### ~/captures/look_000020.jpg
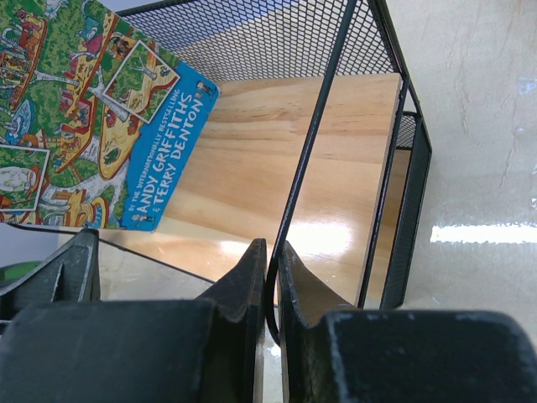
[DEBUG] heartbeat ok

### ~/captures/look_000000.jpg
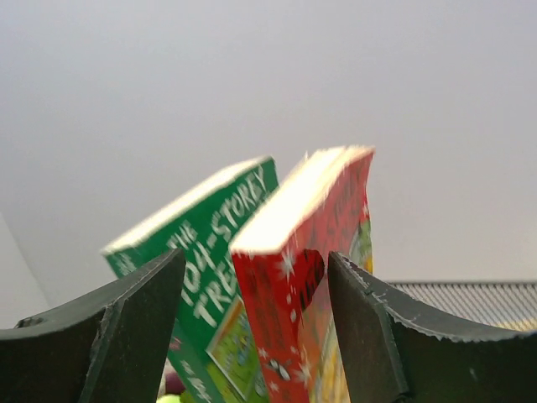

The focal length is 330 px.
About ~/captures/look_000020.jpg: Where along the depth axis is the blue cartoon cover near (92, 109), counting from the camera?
It's 18.2 cm away.

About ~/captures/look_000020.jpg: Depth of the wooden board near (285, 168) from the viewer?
The camera is 22.0 cm from the wooden board near (285, 168).

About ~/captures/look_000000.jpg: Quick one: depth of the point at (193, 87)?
Approximately 42.4 cm.

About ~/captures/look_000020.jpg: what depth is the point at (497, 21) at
I'd say 32.1 cm.

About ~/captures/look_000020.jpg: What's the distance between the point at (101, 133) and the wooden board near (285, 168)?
Approximately 11.4 cm.

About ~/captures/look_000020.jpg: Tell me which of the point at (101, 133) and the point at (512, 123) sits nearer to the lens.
That would be the point at (101, 133).

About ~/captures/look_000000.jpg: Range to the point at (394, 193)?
Roughly 45.5 cm.

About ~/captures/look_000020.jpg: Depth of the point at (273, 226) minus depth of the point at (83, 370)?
Close to 18.8 cm.

